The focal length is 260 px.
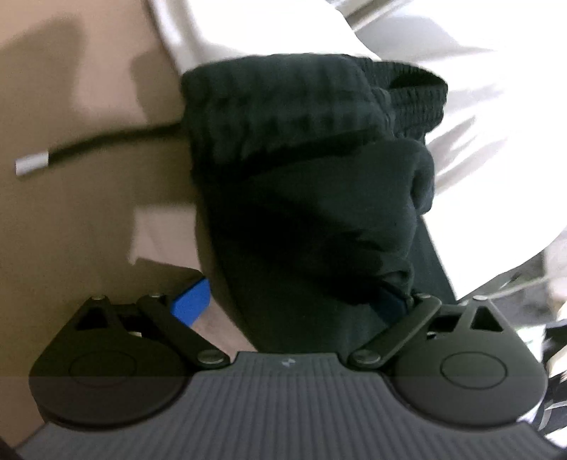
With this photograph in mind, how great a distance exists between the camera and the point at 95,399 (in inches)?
1.53

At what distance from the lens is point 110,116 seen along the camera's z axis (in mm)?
118

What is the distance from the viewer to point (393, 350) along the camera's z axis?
0.065 m

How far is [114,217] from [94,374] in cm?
9.4

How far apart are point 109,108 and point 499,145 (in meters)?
0.859

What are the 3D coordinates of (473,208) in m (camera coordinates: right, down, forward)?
(0.557, -0.070, 0.666)

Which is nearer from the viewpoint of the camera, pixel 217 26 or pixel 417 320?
pixel 417 320

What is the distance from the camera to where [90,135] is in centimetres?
10.8

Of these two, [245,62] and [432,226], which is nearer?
[245,62]

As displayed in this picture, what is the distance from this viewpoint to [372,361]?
0.062 m

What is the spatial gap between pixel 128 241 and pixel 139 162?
0.046m

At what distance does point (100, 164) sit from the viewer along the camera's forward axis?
0.113 m

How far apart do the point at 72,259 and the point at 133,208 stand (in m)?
0.045

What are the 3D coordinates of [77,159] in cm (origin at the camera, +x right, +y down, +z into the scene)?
(-11.4, -3.9, 10.3)

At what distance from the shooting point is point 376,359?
0.204 feet

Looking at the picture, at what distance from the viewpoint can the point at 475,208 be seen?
2.181ft

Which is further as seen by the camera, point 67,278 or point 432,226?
point 432,226

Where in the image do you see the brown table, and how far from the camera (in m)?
(71, 219), 0.098 m
